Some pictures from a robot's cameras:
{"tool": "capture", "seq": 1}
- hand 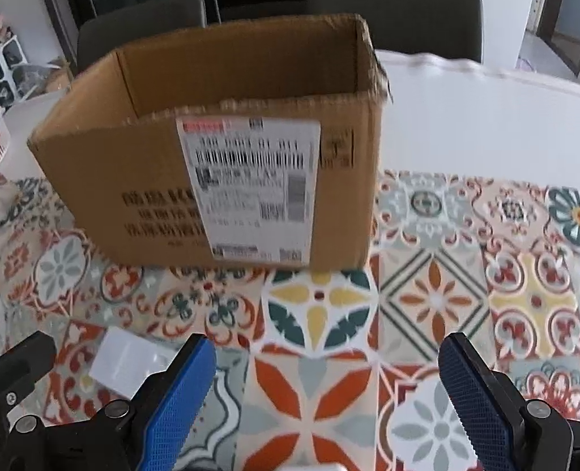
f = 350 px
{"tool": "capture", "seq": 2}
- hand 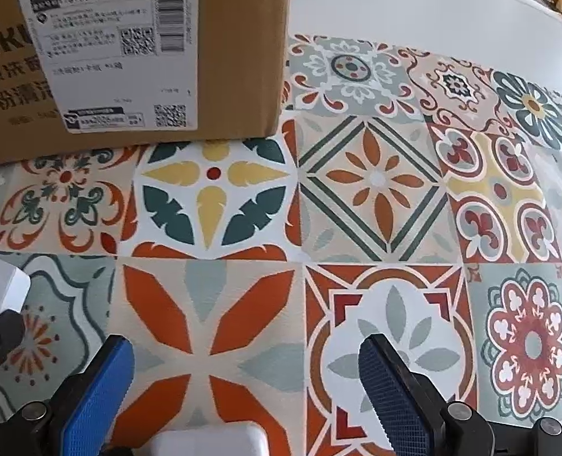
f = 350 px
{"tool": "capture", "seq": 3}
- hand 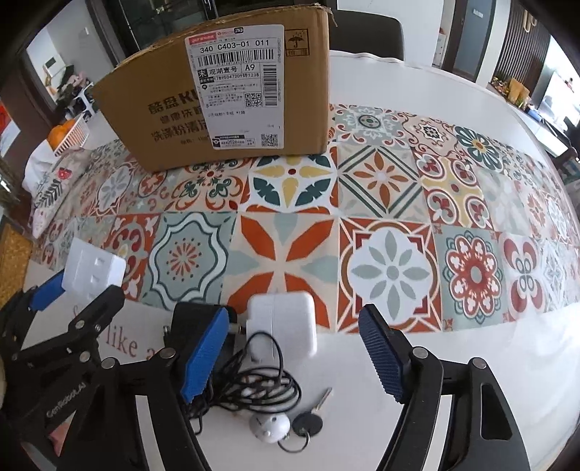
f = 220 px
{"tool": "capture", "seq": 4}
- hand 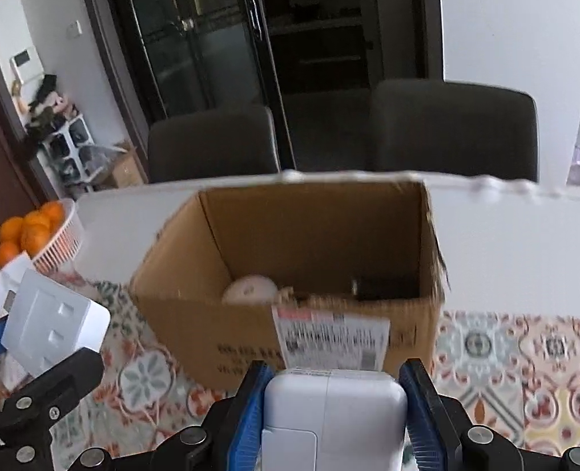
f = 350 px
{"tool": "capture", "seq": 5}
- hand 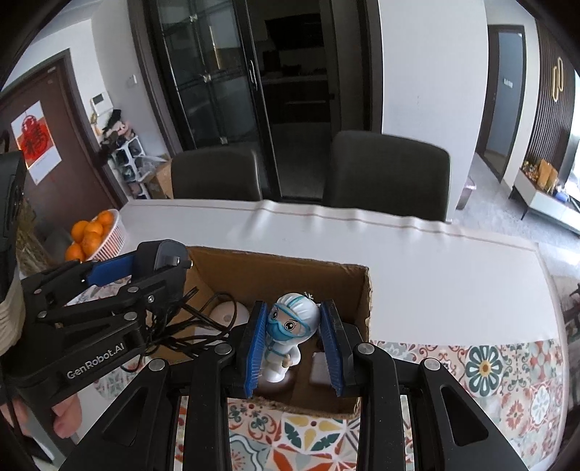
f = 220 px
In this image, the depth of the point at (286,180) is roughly 1.943 metres.
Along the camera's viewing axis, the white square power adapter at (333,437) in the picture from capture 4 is 0.085 metres out.
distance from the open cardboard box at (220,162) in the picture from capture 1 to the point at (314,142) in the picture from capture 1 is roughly 0.054 metres
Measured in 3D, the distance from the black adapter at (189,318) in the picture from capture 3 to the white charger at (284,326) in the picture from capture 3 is 0.068 metres.
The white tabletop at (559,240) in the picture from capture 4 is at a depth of 0.393 metres.
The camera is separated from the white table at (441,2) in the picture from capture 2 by 0.324 metres.
